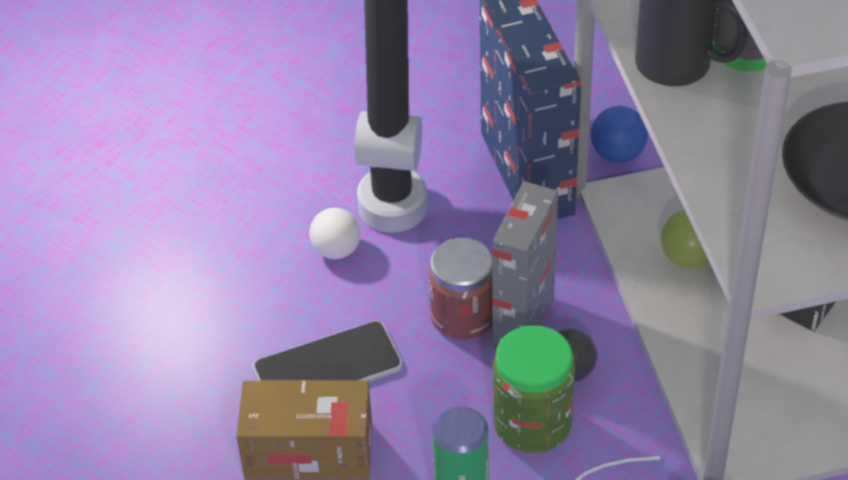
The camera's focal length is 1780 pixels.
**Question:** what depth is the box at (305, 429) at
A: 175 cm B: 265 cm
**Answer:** A

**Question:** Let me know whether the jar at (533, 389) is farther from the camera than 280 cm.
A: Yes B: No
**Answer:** B

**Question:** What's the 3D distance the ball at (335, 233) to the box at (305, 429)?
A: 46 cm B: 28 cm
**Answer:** B

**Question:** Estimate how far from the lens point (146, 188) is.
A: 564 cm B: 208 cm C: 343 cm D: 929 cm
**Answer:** B

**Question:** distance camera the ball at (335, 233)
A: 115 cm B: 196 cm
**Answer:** B

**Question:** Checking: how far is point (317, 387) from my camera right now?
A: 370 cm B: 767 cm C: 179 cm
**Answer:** C

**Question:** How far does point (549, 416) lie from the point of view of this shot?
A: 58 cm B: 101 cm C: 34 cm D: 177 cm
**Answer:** D

